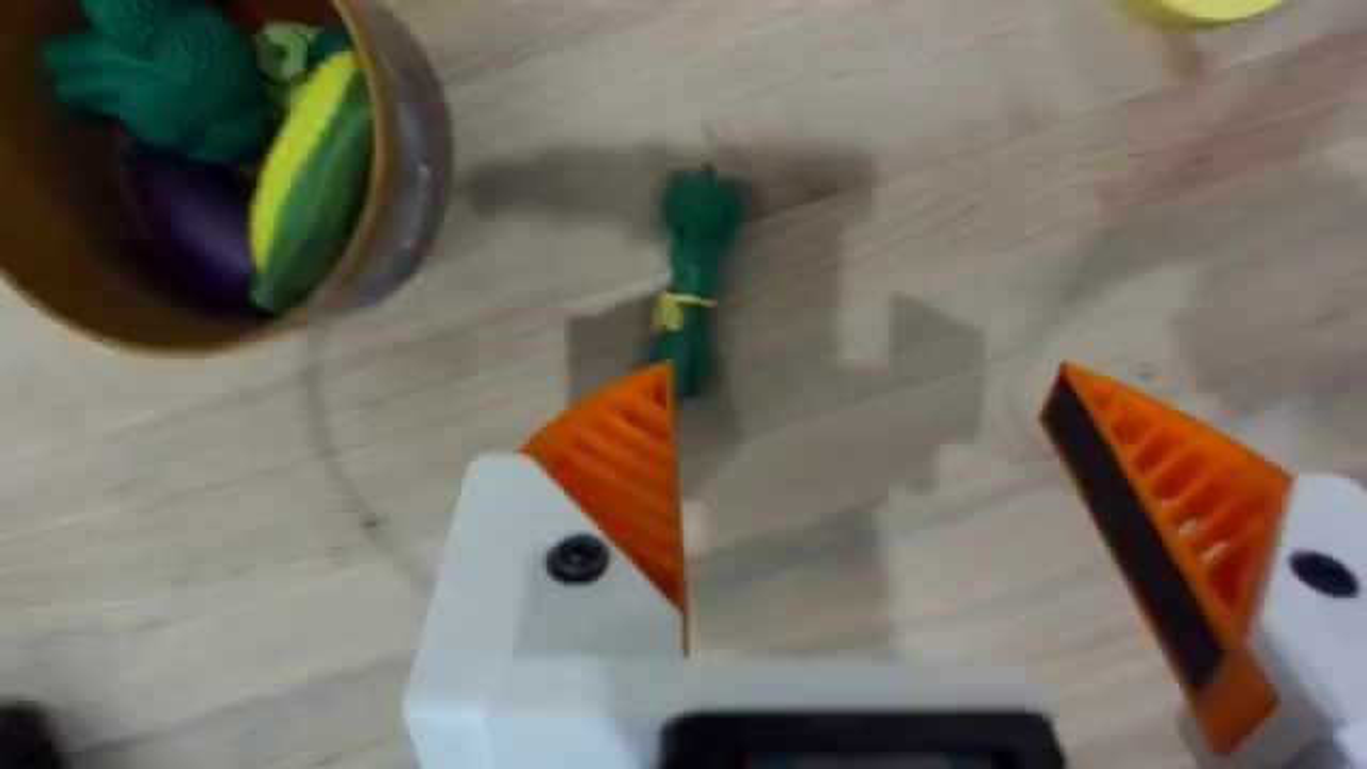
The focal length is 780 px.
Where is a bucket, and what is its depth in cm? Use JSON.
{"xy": [396, 159], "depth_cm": 26.0}
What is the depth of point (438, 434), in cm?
34.8
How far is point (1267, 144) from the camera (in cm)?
34.6
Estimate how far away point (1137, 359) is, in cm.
35.0
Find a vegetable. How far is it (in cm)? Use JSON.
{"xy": [695, 265], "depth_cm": 32.5}
